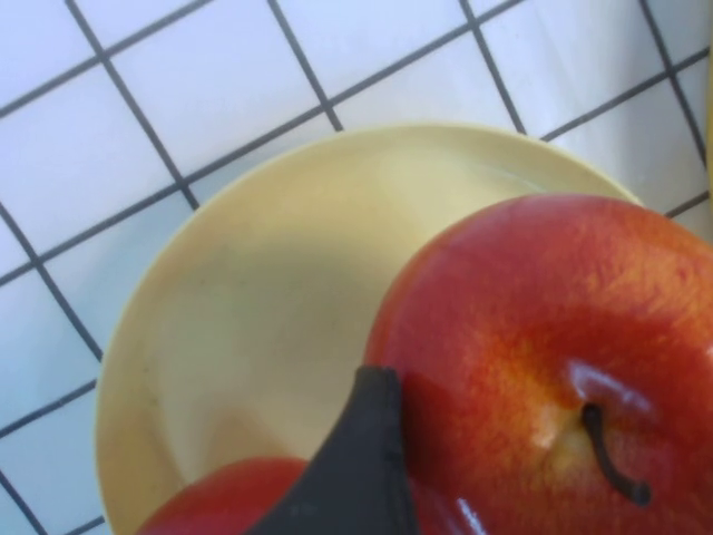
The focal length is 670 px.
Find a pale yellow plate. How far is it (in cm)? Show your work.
Pixel: (234, 356)
Opposite edges: (97, 456), (509, 134)
Apparent size = √((509 - 97)² + (456 - 134)²) = 523 px
True size ≈ 16.7 cm
Depth = focal length × true size / apparent size = 670 × 16.7 / 523 = 21.4 cm
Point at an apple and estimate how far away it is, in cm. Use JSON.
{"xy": [543, 333], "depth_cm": 10.0}
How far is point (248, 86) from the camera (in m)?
0.215
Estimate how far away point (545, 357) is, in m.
0.100
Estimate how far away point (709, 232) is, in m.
0.228
